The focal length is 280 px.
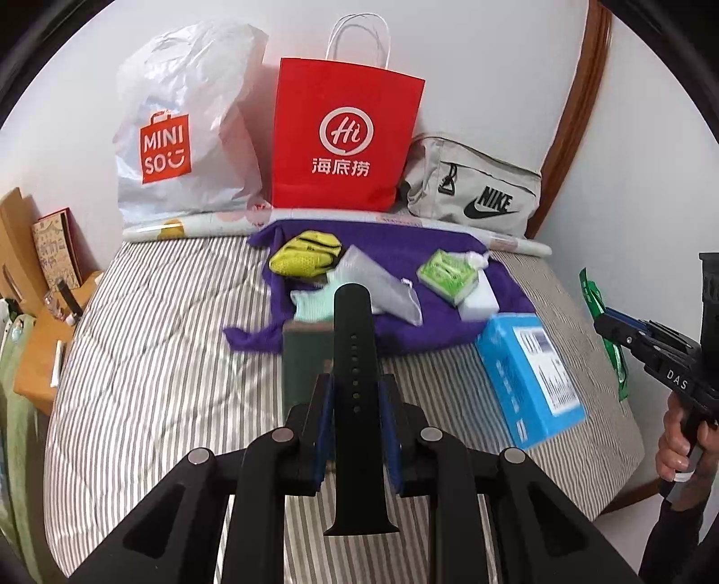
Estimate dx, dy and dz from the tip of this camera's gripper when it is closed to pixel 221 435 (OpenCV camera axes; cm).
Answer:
(-11.9, 7.5, 7.7)

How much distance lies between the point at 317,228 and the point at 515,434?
1.218 feet

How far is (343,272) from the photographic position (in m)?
0.281

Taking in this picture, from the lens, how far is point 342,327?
0.143 m

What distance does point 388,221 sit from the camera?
1.385 feet

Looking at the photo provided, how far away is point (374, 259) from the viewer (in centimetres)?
39.9

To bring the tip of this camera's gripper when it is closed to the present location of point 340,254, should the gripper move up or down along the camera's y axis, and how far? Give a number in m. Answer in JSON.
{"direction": "up", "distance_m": 0.102}

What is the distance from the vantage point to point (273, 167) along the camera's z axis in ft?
1.287

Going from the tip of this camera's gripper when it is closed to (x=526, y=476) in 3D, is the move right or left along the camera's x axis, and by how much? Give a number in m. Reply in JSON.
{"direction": "right", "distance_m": 0.047}

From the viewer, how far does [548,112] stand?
1.456ft

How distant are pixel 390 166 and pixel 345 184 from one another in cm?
8.5

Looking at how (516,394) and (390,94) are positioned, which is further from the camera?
(390,94)

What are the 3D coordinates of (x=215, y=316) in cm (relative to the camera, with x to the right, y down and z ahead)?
(-16.1, 0.5, 29.0)

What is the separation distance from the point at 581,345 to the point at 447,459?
0.512m

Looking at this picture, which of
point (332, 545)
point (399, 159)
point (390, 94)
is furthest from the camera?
point (399, 159)

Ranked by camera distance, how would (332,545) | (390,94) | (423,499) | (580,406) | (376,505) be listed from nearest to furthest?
(376,505) → (332,545) → (423,499) → (580,406) → (390,94)

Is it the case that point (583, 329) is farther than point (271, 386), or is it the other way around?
point (583, 329)

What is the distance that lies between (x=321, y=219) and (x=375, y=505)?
37.0 centimetres

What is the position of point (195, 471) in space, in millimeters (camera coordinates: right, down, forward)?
(-44, 44, 58)

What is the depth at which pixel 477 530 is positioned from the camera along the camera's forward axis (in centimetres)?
4.2

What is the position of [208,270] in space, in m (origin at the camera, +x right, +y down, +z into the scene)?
(-0.198, -0.056, 0.332)

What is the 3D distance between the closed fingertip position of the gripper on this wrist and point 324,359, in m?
0.083

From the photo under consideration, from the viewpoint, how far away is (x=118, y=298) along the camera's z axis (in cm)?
27.0

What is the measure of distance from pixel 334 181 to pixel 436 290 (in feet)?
0.825

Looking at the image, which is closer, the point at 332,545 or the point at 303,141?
the point at 332,545

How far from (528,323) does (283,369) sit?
286mm

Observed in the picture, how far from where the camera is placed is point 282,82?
28.1 centimetres
